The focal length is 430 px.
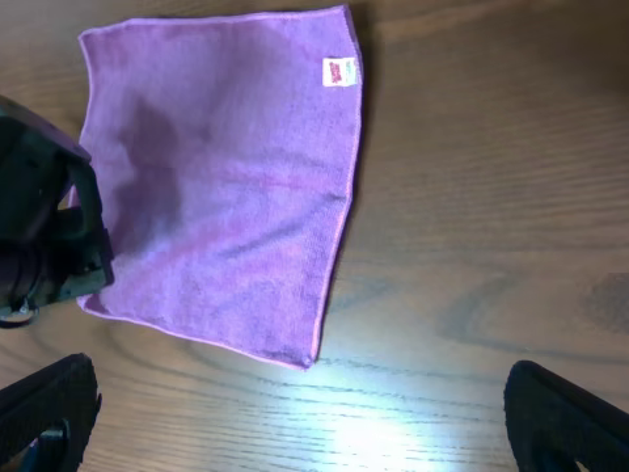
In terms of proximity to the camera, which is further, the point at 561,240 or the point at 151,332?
the point at 151,332

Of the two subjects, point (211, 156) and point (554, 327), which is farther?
point (211, 156)

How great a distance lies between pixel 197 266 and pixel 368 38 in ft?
0.786

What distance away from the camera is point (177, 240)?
39.0 cm

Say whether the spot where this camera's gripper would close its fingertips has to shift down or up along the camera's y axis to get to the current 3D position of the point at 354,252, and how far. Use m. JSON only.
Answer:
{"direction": "up", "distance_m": 0.022}

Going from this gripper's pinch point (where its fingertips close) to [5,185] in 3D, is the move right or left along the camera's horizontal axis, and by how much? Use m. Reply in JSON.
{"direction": "left", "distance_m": 0.157}

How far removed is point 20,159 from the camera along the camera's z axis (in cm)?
21.3

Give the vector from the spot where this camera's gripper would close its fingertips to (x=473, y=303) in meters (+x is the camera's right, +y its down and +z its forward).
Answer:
(0.114, 0.012, 0.203)

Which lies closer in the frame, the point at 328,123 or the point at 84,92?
the point at 328,123

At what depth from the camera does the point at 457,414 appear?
299mm

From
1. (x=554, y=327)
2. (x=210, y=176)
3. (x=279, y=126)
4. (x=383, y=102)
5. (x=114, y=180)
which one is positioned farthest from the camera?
(x=114, y=180)

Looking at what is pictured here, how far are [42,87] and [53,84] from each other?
0.68 inches

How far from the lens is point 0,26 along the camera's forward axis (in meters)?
0.497

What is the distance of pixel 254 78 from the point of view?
0.366 metres

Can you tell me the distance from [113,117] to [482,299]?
1.260ft

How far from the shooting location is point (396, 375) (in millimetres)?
315

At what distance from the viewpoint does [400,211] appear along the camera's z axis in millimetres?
318

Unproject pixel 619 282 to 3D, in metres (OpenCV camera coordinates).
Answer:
(0.188, 0.029, 0.269)

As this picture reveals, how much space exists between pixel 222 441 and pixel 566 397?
350 mm

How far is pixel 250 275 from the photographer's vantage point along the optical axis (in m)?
0.361

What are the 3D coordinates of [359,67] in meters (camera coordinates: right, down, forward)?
(0.034, -0.129, 0.325)

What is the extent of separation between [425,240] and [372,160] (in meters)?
0.072

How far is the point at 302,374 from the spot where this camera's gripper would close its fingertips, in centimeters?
25.9

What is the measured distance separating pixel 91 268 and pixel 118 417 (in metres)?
0.184

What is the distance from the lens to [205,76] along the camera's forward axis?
15.17 inches

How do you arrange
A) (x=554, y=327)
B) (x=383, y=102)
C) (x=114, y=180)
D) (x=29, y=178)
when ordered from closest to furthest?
(x=29, y=178) → (x=554, y=327) → (x=383, y=102) → (x=114, y=180)

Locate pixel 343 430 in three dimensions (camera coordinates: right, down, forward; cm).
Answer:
(2.2, 15.0, 32.8)
